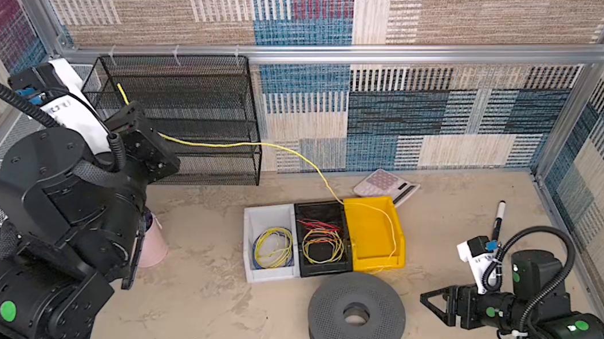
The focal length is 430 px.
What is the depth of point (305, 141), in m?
1.20
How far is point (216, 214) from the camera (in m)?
1.15
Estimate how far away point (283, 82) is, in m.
1.06
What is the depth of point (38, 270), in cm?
34.3
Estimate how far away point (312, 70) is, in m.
1.03
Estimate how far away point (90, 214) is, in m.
0.33
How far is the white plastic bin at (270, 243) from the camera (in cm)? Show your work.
Actual size: about 19.8 cm
Endpoints: (268, 204), (273, 282)
Size in pixels = sqrt((273 - 268)^2 + (282 - 204)^2) = 78 px
Depth = focal length * actual size / size in pixels = 430 * 19.8 / 78 = 109.2 cm
